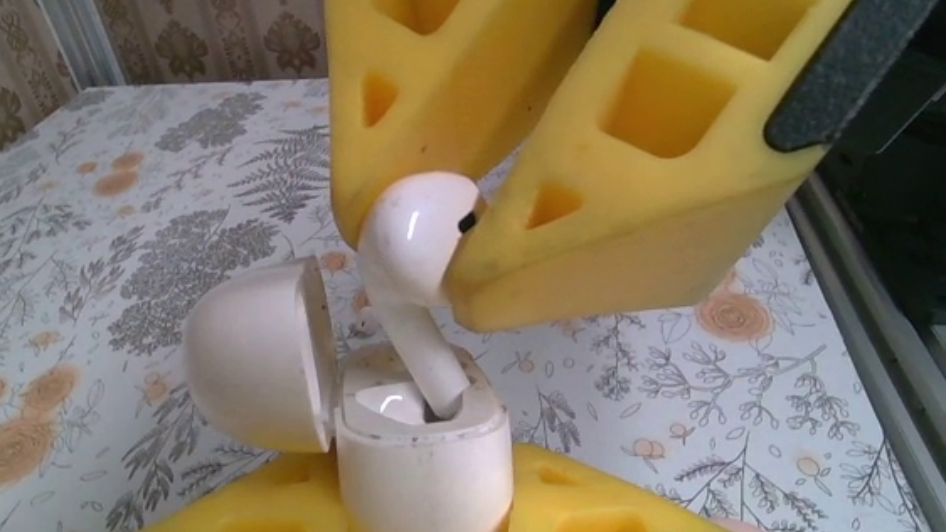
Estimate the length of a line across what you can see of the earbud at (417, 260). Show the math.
Actual size ≈ 2.4 cm
Edge pixels: (410, 370), (423, 174)
Size in pixels = √((423 − 410)² + (370 − 174)²) = 196 px
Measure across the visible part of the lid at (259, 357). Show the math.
Actual size ≈ 2.0 cm
Edge pixels: (247, 273), (272, 448)
Size in pixels = √((272 − 247)² + (448 − 273)²) = 177 px
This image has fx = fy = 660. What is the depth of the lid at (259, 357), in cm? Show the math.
Depth = focal length × actual size ÷ size in pixels = 660 × 2.0 ÷ 177 = 7.5 cm
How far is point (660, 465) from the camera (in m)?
0.30
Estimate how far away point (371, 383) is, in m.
0.08
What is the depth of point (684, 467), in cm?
29.5
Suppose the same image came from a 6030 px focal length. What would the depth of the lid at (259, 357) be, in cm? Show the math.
Depth = focal length × actual size ÷ size in pixels = 6030 × 2.0 ÷ 177 = 68.1 cm
